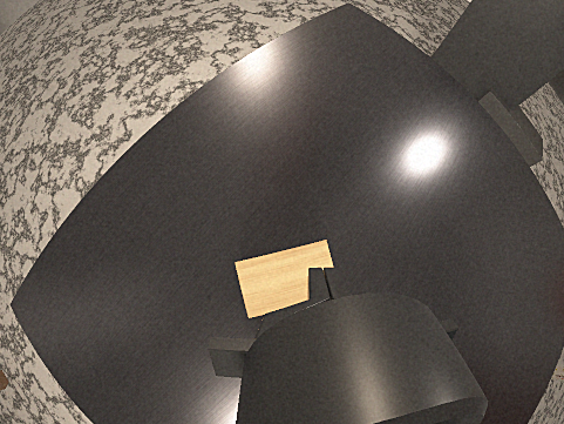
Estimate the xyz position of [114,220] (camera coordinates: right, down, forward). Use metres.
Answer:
(-0.174, 0.009, 0.222)

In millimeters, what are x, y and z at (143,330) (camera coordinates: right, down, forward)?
(-133, 116, 201)

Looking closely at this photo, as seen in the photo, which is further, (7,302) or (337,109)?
(7,302)

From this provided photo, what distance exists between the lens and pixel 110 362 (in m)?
0.19

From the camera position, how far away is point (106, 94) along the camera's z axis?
103.4 centimetres

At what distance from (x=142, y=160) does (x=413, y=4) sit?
9.063 ft

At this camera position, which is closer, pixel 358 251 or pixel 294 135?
pixel 358 251

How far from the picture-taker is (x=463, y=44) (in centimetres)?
77.7

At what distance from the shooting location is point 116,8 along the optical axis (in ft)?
4.07

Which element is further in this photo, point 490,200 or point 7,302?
point 7,302

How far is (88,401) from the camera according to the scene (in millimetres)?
167

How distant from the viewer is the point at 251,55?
29.0 cm

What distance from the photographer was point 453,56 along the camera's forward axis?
2.865 ft

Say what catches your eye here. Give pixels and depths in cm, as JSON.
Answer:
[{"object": "block", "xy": [279, 277], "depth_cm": 17.4}]

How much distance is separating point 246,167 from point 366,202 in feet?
0.42

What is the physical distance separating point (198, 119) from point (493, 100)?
4.355 feet

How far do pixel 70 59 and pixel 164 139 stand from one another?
1.86 m

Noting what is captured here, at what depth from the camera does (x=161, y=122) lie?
25.4cm
